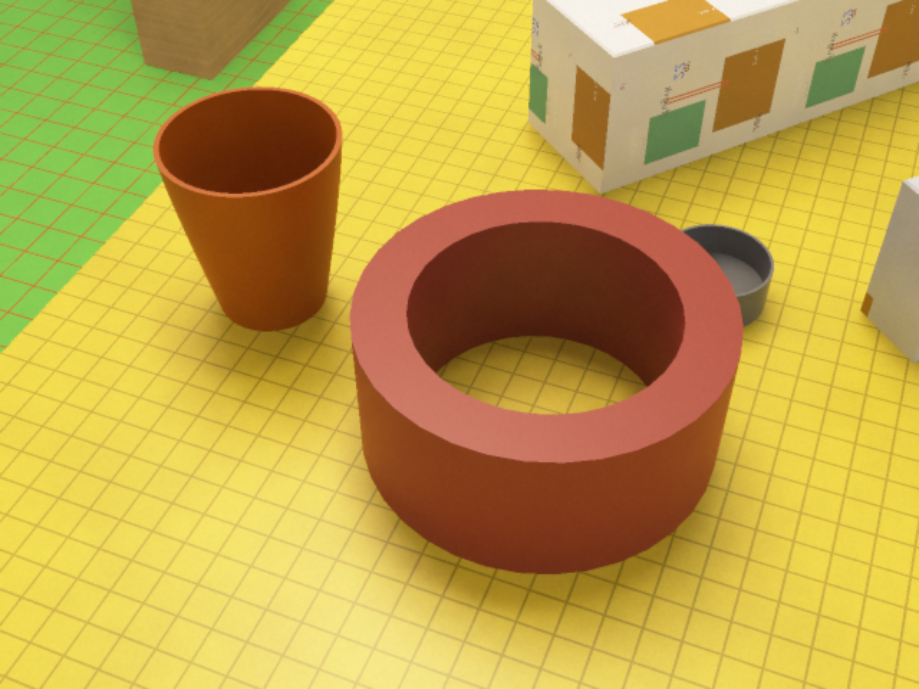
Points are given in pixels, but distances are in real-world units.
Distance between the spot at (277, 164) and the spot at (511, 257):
8.8 cm
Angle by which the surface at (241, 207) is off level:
84°
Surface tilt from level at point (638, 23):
0°
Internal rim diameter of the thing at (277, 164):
5.3 cm
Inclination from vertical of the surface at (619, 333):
0°
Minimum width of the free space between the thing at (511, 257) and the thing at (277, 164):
2.5 cm
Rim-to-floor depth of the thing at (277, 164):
6.0 cm
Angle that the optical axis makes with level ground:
45°
